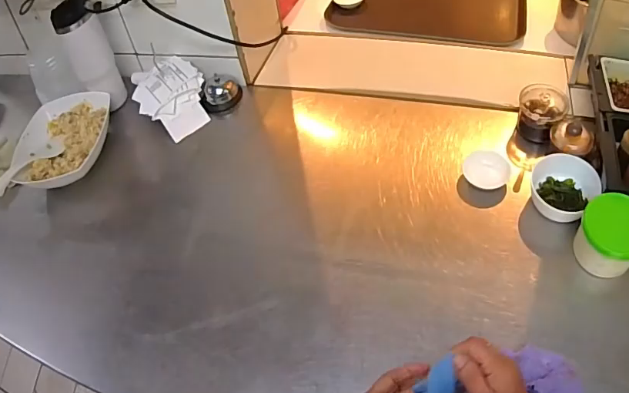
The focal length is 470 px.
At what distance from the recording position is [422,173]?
70.5cm

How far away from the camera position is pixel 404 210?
0.677 meters

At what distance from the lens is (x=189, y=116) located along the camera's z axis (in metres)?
0.839

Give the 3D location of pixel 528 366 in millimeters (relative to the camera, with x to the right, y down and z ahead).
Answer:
(238, 207, 488)

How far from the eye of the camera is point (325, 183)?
2.390 feet

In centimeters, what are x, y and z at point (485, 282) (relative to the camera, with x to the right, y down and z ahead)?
(22.2, 11.7, 59.3)

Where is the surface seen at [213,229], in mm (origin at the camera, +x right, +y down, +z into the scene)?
(-156, 51, 711)

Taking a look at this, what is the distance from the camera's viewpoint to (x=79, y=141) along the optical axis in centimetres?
82.7

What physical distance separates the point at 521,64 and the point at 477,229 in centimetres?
39.5

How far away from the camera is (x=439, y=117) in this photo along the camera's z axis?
0.765m

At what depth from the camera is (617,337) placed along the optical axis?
49.8cm

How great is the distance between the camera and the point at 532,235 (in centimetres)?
61.8

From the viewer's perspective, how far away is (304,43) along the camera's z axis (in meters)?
0.943
